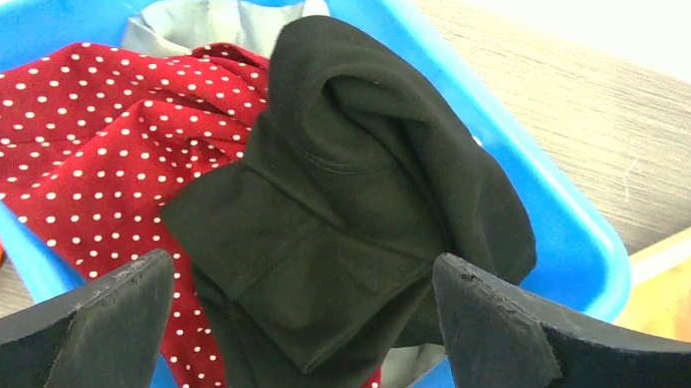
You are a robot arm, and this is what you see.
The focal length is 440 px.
Question: The blue bin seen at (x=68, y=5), left or right of the fingertips, and how much in centimeters?
Answer: left 15.8cm

Question: How far should I advance the hand so its fingertips are level with the blue bin in centimeters?
Answer: 20.7cm

